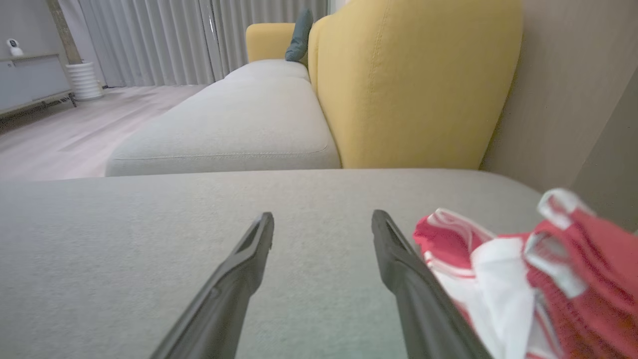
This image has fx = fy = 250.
Estimate the distance from the camera to the surface at 468,43. Reply in plain English. Answer: The camera is 16.3 inches from the surface at 468,43.
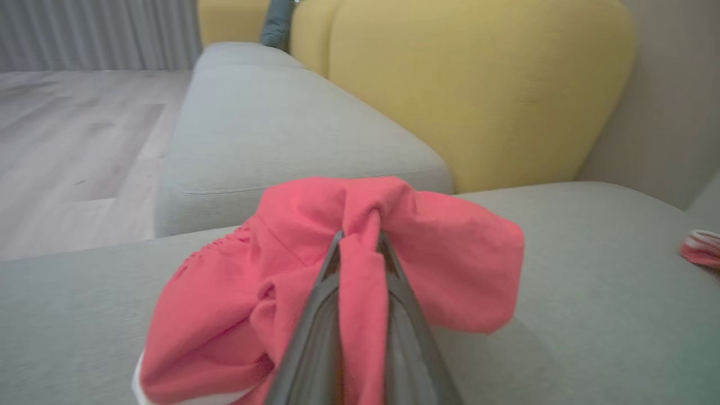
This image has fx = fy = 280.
Estimate the distance from the camera to the red garment at 450,253. Reply in plain English. Answer: The camera is 4.8 inches from the red garment at 450,253.
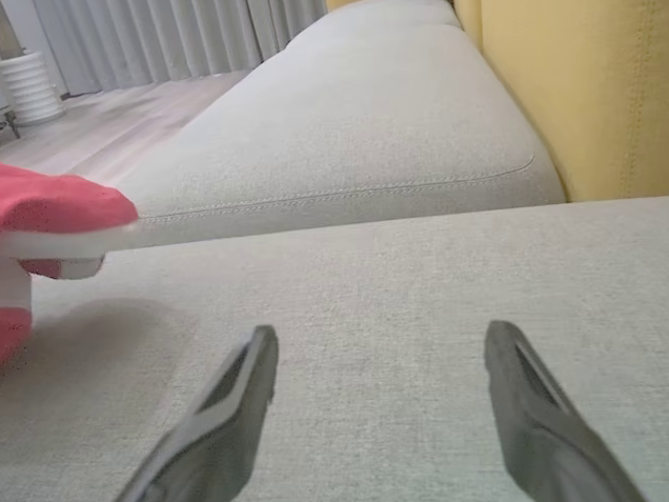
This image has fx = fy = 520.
Estimate the distance from the camera to the surface at 385,163. Reply in plain English. Answer: The camera is 22.6 inches from the surface at 385,163.
